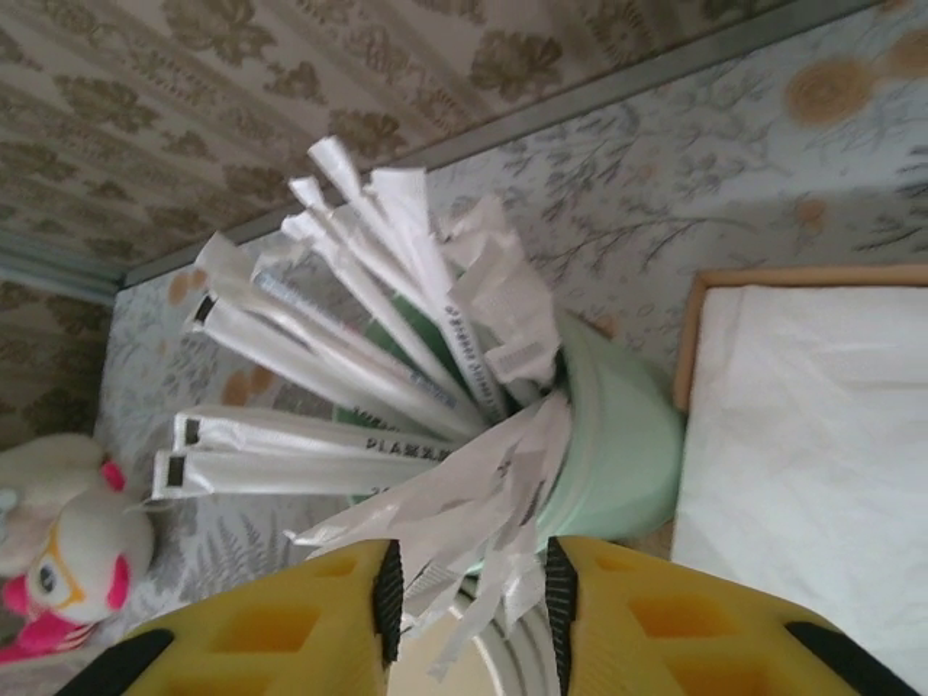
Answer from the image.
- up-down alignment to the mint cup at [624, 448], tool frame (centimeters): down by 4.6
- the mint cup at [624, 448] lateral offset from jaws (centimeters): right by 5.5
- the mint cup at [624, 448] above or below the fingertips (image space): above
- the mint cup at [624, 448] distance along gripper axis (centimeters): 9.7
